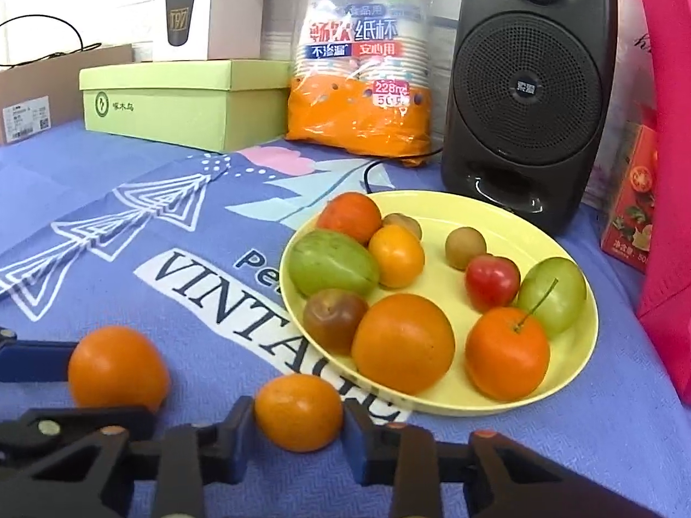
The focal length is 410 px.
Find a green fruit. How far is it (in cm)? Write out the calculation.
Position in the image: (326, 258)
Edges: (288, 262), (376, 263)
Span in pixels = √((376 - 288)² + (263 - 262)²) = 88 px
Physical span ≈ 4.5 cm
Distance from the camera = focal length × physical span / span in pixels = 410 × 4.5 / 88 = 21.0 cm
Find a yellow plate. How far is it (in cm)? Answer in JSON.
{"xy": [509, 236], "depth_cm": 25.2}
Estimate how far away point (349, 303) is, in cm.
18.3
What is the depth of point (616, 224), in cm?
24.3
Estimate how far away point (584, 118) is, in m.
0.21
